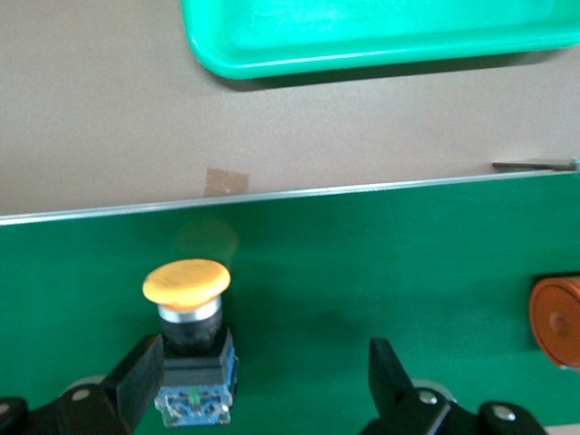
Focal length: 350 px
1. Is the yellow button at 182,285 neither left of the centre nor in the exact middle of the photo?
no
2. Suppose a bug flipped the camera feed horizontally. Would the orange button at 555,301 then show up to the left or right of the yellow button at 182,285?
left
